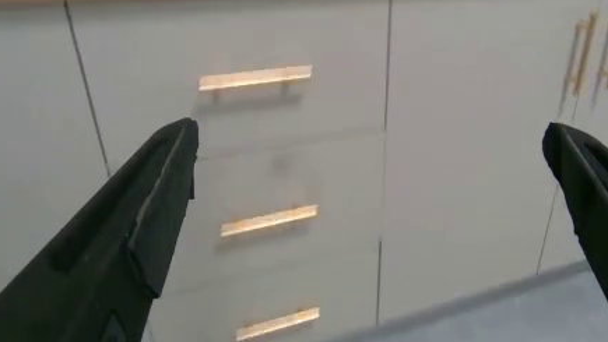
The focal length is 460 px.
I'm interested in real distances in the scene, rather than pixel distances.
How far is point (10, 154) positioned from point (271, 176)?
0.34 meters

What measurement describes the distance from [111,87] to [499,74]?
622mm

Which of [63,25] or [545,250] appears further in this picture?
[545,250]

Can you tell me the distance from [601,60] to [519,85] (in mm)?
215

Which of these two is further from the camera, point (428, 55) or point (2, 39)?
point (428, 55)

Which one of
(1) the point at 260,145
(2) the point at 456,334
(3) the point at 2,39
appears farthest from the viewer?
(2) the point at 456,334

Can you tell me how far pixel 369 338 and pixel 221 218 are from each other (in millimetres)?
500

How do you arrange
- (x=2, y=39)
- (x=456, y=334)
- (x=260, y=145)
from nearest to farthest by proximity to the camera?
(x=2, y=39) < (x=260, y=145) < (x=456, y=334)

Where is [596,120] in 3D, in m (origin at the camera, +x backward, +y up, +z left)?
(-0.949, 0.109, -0.635)

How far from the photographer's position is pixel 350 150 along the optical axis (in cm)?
75.2

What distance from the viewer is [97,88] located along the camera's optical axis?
0.58 metres

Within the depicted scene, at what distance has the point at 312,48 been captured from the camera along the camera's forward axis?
0.65 metres

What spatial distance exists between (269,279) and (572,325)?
756 millimetres

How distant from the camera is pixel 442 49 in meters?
0.72

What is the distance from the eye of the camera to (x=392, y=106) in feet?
2.43

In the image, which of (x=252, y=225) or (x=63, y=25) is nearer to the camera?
(x=63, y=25)

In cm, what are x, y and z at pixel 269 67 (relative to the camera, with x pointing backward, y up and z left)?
(-63.7, 14.3, 4.7)

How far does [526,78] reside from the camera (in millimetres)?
814

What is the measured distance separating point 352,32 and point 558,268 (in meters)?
0.93

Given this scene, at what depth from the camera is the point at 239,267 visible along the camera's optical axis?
0.79m

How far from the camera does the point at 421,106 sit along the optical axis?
0.76m

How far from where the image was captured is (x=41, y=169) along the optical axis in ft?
1.99

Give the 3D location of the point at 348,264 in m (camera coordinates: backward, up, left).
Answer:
(-0.877, -0.176, -0.086)
